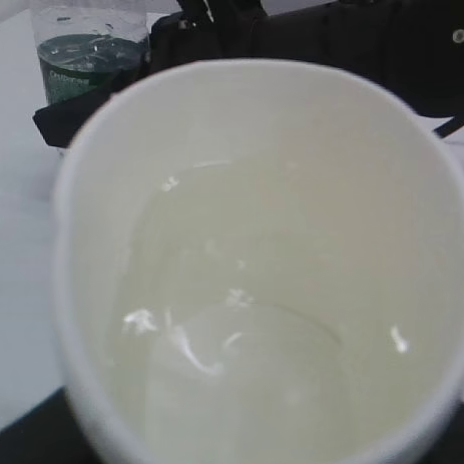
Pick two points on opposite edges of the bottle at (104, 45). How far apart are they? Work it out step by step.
Physical size ≈ 6.1 cm
Edges: (37, 52), (148, 42)
Size in pixels = √((148 − 37)² + (52 − 42)²) = 111 px
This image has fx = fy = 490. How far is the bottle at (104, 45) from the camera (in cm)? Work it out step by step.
Distance from the camera = focal length × physical size / size in pixels = 490 × 6.1 / 111 = 26.9 cm
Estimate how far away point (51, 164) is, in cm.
34.9
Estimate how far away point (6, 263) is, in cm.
27.6
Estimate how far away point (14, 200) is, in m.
0.318
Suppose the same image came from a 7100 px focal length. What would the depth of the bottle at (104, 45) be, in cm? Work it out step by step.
Distance from the camera = focal length × physical size / size in pixels = 7100 × 6.1 / 111 = 390.2 cm
